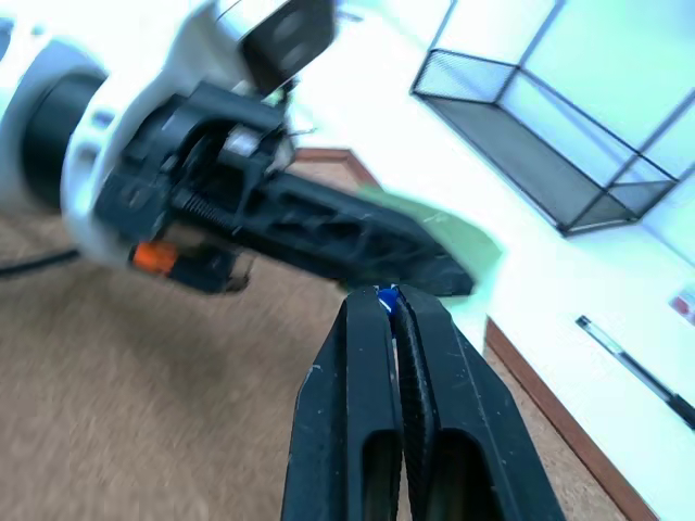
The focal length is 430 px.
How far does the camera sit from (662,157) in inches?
20.43

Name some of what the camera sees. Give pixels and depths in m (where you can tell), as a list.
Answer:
- tiny blue pushpin (383, 294): 0.093 m
- note (460, 232)

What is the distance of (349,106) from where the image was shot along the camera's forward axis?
0.481 metres

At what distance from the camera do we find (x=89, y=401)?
0.166m

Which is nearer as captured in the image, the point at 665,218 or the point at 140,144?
the point at 140,144

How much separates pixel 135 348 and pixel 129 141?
106mm

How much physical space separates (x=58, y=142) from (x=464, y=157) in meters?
0.439

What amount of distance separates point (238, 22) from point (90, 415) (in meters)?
0.153

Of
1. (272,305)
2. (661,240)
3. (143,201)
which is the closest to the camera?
(143,201)

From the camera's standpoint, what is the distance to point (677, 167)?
0.510 metres

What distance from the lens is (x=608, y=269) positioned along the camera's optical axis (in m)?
0.430

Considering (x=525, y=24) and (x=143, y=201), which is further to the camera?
(x=525, y=24)

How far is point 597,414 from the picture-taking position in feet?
0.916

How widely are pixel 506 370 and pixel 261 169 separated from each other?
0.208 m

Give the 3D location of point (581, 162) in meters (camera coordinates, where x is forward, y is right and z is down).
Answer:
(0.588, 0.334, -0.142)

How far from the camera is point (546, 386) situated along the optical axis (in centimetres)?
26.1

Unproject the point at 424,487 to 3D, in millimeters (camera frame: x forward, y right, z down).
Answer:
(63, 12, 33)

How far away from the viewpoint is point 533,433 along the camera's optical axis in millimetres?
233
